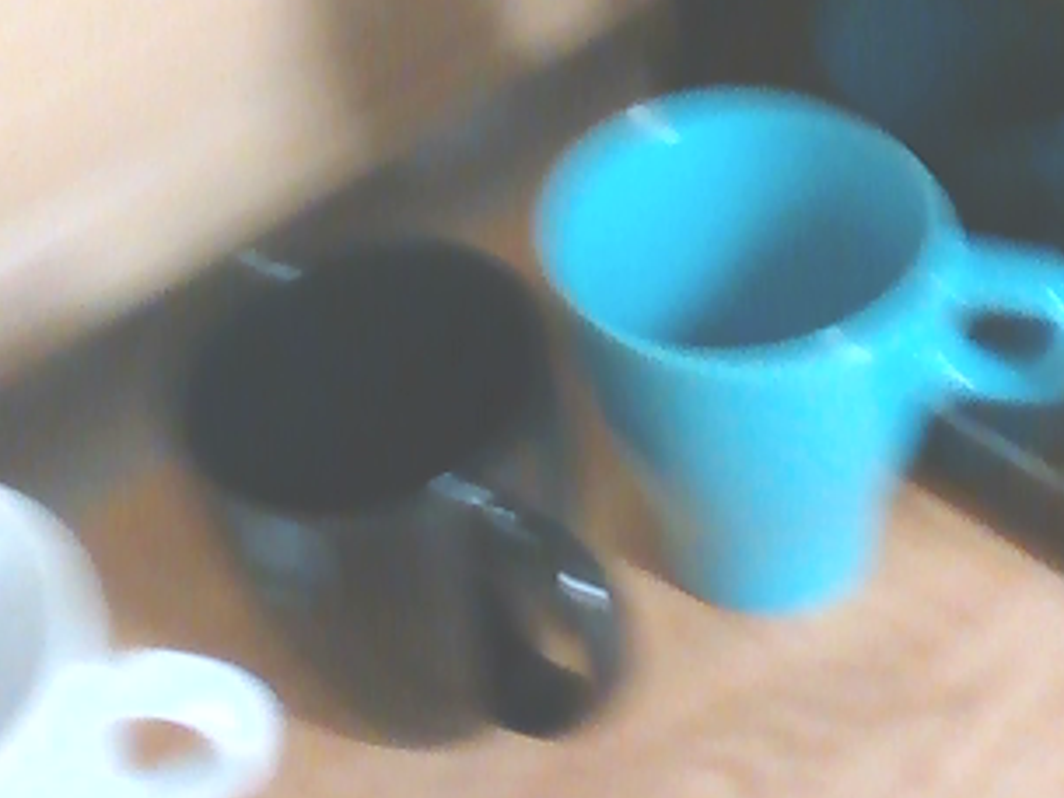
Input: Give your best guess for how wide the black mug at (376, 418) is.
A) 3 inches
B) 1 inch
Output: A)
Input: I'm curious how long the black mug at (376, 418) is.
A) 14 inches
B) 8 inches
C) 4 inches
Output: C)
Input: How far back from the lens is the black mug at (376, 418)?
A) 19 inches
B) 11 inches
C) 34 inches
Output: A)
